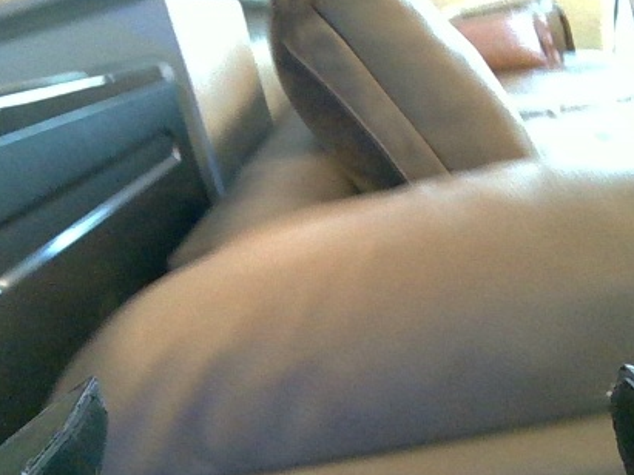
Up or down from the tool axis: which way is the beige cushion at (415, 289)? down
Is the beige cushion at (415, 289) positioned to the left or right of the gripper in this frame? right
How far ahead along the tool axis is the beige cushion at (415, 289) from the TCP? 15.2 cm
